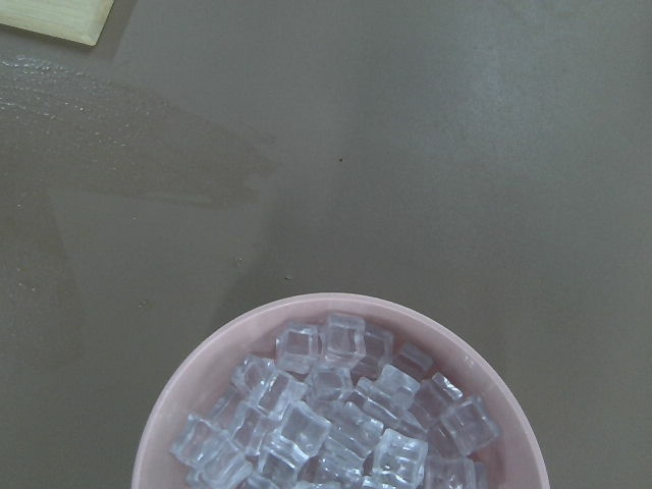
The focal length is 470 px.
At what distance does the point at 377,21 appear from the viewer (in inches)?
14.40

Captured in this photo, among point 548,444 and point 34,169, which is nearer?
point 548,444

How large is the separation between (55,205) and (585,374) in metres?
0.409

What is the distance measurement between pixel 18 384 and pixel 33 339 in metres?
0.035

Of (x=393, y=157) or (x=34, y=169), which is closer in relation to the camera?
(x=393, y=157)

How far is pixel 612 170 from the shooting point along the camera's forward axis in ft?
1.071

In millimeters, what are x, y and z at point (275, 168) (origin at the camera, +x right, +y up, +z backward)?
(-39, 56, -357)

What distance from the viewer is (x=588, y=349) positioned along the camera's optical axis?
1.020ft

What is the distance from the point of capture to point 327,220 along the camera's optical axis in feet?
1.135

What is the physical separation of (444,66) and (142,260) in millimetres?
272

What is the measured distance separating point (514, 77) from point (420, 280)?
16.5 centimetres

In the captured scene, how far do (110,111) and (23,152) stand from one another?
3.16 inches

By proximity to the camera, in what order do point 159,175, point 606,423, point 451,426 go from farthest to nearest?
1. point 159,175
2. point 606,423
3. point 451,426

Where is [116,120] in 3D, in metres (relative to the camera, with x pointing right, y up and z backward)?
(-0.170, 0.099, -0.380)

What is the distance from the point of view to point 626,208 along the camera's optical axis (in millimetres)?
322

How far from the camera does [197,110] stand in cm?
37.3

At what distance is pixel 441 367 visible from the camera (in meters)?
0.274

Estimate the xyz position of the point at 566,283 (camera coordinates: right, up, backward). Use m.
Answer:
(0.162, -0.028, -0.319)

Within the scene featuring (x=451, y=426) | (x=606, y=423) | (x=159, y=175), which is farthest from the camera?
(x=159, y=175)

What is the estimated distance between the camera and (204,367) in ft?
0.845

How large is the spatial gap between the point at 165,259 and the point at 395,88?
217mm

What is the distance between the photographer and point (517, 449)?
23.1 centimetres

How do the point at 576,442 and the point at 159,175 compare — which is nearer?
the point at 576,442
